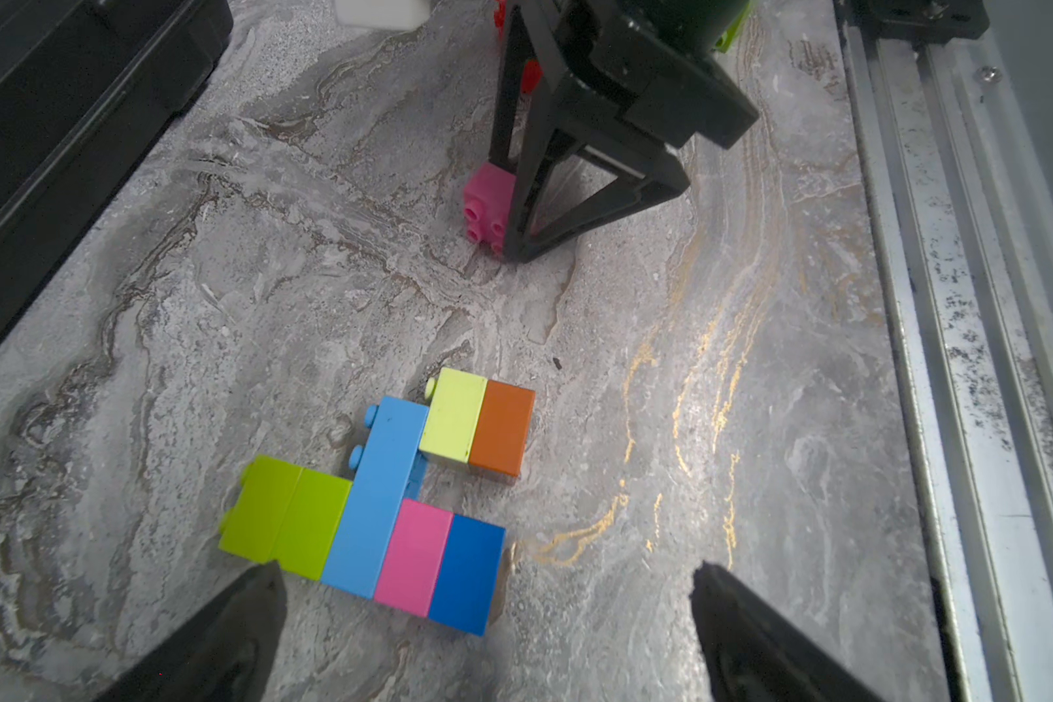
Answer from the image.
### To push the blue brick @ (x=355, y=563) off the nearer of the photo's left and right edges, which side of it do I poke, left or right?
right

### Would taping a card over the right half of the image leave the blue brick @ (x=355, y=563) mostly uncovered?
yes

